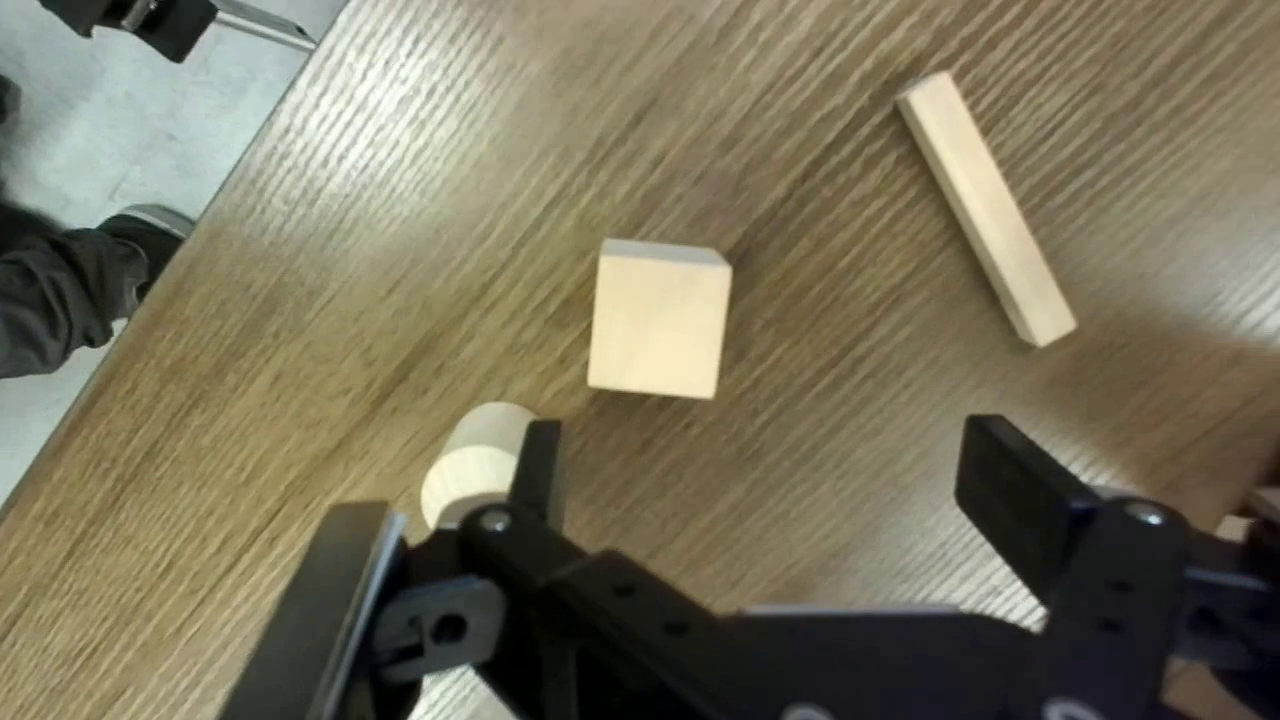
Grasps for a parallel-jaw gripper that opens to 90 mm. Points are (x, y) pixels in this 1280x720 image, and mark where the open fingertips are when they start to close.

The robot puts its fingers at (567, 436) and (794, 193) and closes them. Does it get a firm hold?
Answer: Yes

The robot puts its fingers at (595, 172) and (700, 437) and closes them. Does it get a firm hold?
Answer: Yes

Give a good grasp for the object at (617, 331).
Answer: [[555, 294], [760, 317]]

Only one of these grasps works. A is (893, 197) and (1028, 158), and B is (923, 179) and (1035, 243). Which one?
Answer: A

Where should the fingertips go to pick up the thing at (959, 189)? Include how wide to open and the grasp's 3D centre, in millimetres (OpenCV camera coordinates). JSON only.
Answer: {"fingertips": [[918, 248], [1043, 173]], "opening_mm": 34, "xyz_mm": [84, -37, 183]}

